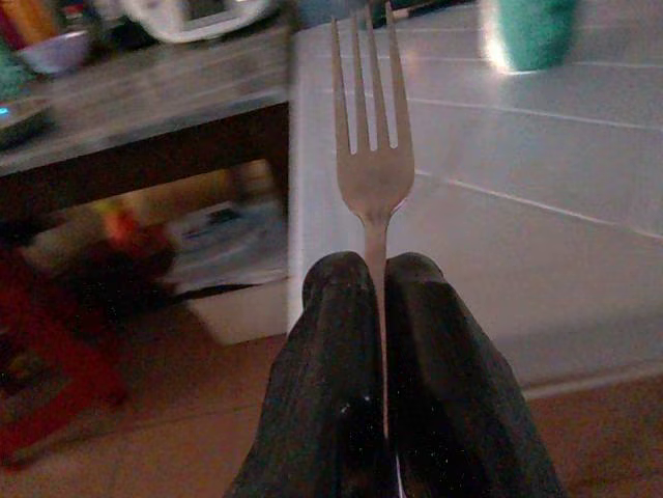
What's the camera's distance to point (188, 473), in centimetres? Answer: 86.7 cm
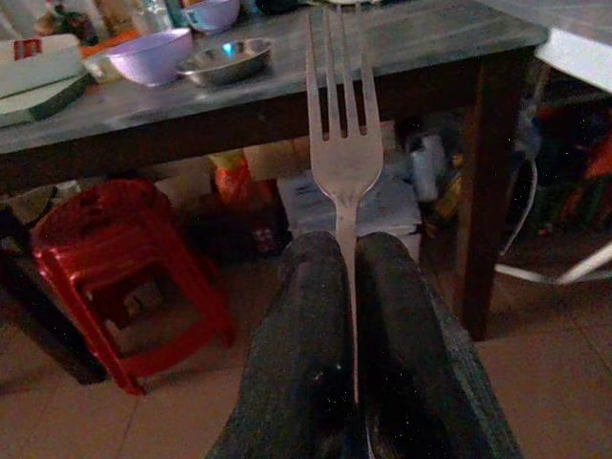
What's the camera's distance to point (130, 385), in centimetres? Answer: 98.5 cm
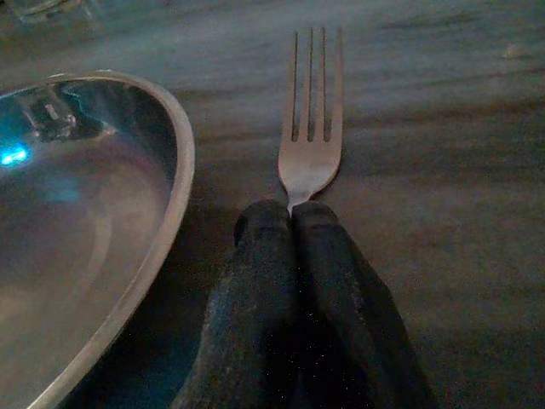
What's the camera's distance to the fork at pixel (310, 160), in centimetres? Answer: 12.0 cm
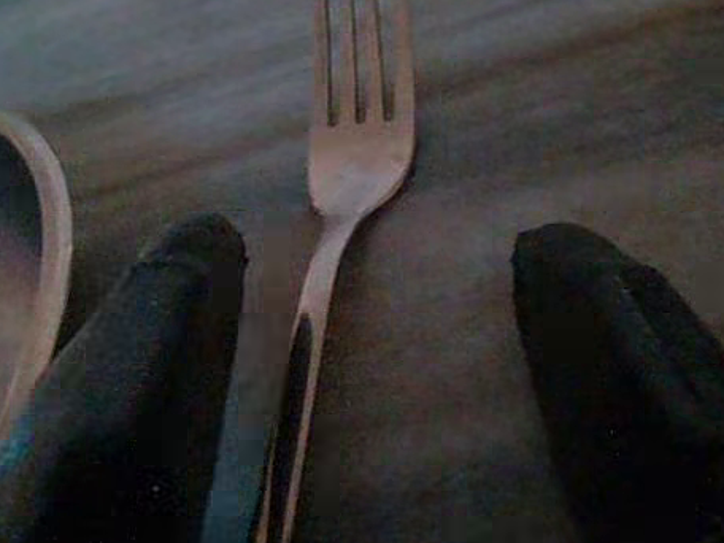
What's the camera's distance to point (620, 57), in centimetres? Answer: 12.1 cm
